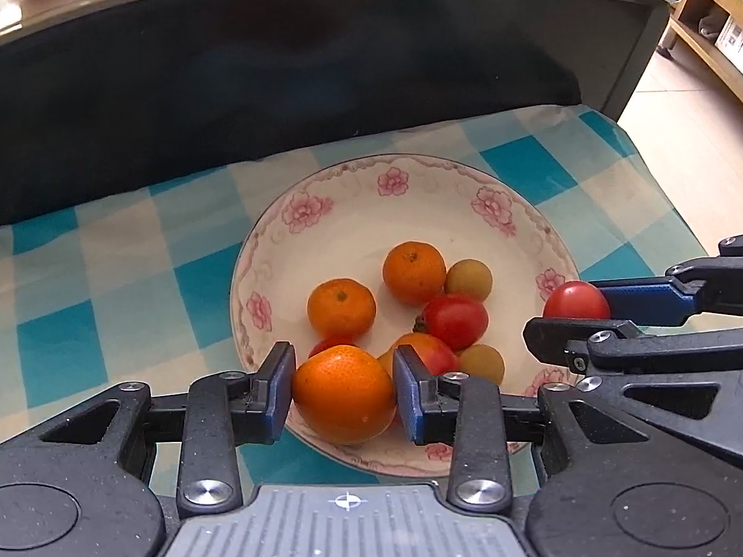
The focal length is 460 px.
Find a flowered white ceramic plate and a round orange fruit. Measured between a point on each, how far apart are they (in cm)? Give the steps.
Flowered white ceramic plate: pixel (336, 225), depth ≈ 26.9 cm
Round orange fruit: pixel (343, 393), depth ≈ 12.9 cm
Gap in the image plane ≈ 5.6 cm
Depth gap = 26.9 − 12.9 = 14.0 cm
Straight-line distance = √(gap in the image plane² + depth gap²) = √(5.6² + 14.0²) = 15.1 cm
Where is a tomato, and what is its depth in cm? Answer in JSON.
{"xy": [573, 301], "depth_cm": 15.9}
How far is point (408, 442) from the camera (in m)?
0.20
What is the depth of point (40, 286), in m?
0.25
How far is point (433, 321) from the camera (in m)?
0.22
